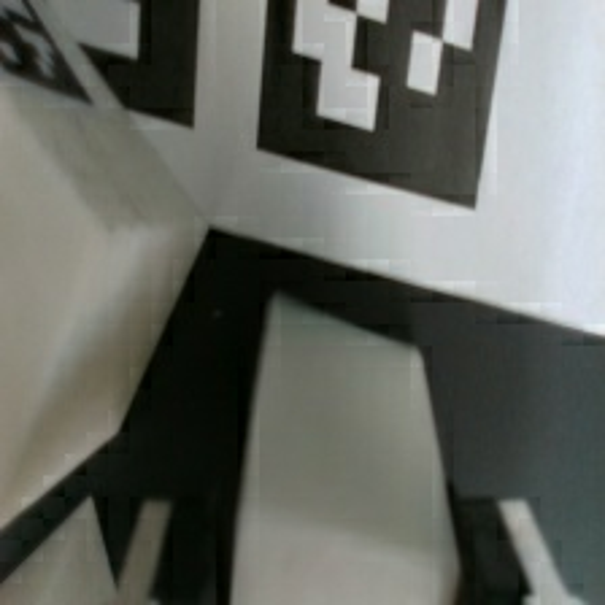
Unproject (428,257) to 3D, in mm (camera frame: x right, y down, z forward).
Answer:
(27, -5, 95)

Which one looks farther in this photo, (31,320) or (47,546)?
(47,546)

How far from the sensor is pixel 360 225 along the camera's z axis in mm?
93

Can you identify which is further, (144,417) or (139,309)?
(144,417)

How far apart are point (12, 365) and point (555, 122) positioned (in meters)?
0.102

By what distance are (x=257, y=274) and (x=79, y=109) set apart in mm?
39

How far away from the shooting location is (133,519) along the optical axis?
0.104 meters

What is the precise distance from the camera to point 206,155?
0.295 ft

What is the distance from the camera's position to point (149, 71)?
0.087m

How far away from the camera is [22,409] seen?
0.205ft

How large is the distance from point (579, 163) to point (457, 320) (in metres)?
0.031

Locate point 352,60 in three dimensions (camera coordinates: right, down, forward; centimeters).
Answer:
(0.9, -2.7, 8.8)

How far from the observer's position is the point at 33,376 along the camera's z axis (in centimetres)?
6.2

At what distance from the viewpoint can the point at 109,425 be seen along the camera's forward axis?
9.1cm

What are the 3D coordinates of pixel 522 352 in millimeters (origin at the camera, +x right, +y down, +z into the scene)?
(50, 7, 99)

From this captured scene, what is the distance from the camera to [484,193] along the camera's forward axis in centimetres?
9.2

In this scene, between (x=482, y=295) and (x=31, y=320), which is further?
(x=482, y=295)

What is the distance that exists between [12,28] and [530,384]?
11.1 cm

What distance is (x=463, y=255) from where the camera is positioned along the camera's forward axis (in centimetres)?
9.5
